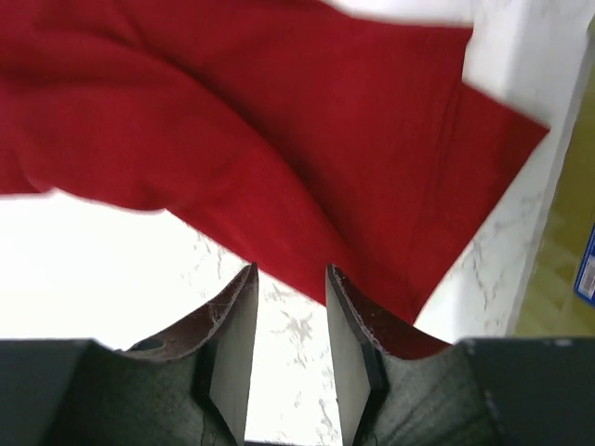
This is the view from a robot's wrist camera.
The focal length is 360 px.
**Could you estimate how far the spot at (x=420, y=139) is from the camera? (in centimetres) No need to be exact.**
Its depth is about 23 centimetres.

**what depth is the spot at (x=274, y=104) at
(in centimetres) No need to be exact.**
The depth is 22 centimetres.

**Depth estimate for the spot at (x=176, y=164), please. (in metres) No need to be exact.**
It's roughly 0.21 metres from the lens.

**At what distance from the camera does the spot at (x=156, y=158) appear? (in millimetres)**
It's 209 millimetres away.

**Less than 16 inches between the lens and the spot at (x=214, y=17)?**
Yep

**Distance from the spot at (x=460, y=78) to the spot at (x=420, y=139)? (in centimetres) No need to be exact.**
About 4 centimetres apart.

